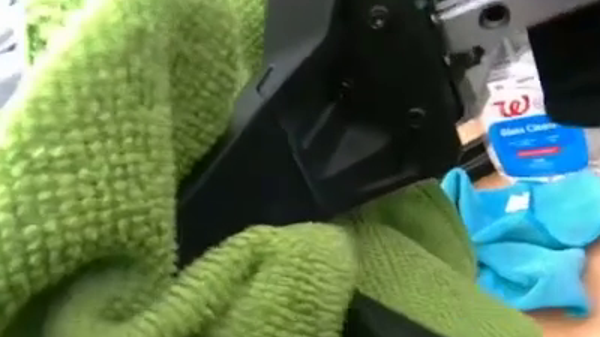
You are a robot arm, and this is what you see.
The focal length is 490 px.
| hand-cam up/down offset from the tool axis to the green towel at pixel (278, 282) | 2.0 cm up |
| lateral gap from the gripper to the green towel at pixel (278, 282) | 0.4 cm left |
